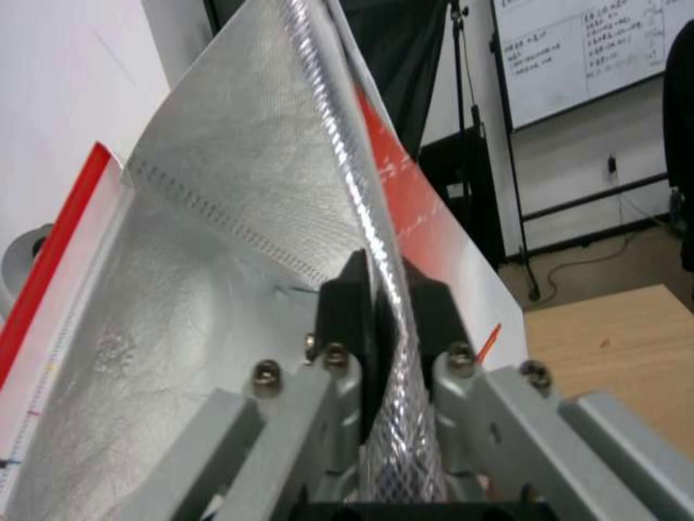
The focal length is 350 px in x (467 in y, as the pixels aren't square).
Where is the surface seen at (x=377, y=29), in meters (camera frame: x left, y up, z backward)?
(-0.088, 0.567, -1.153)

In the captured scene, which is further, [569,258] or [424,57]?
[569,258]

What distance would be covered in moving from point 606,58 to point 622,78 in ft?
0.420

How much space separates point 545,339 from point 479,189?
205.5cm

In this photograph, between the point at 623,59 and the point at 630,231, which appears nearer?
the point at 623,59

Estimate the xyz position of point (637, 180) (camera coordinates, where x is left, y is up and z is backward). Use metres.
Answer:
(-1.926, 0.390, -2.326)

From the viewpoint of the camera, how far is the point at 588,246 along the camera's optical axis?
2.459m

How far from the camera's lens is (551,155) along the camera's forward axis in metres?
2.435

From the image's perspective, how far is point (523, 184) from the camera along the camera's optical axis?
253.2 centimetres

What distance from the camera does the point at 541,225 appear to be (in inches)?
99.20

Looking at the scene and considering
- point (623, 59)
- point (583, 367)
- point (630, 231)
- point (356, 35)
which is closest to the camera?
point (583, 367)

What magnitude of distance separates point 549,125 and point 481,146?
1.513 ft

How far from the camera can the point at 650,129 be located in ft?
7.337

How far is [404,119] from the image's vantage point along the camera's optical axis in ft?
3.876

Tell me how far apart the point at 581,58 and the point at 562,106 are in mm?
201

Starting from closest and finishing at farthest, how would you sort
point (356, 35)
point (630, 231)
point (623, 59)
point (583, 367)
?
point (583, 367), point (356, 35), point (623, 59), point (630, 231)

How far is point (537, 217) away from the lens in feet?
8.126

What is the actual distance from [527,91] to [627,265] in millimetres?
1002

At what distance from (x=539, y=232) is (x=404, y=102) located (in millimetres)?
1825

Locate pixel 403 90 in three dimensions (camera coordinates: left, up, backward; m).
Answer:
(-0.178, 0.426, -1.181)

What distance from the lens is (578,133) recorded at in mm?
2349

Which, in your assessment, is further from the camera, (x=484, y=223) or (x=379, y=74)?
(x=484, y=223)

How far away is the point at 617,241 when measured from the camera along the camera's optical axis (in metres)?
2.377
